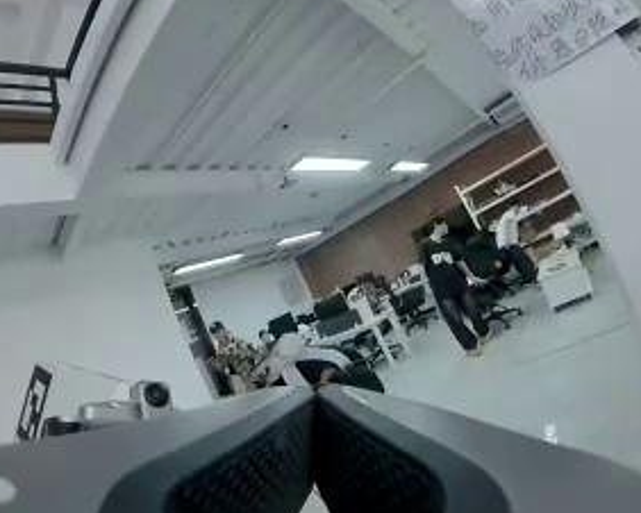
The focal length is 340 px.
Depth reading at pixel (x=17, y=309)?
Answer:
The camera is separated from pixel (x=17, y=309) by 2.61 m.
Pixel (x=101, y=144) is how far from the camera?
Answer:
The distance from the camera to pixel (x=101, y=144) is 1.78 m.
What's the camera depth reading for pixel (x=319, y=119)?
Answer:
Pixel (x=319, y=119) has a depth from the camera of 3.08 m.
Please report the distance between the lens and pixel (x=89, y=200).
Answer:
Pixel (x=89, y=200) lies at roughly 2.31 m from the camera.
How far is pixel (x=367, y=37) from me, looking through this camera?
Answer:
The distance from the camera to pixel (x=367, y=37) comes out to 2.19 m.
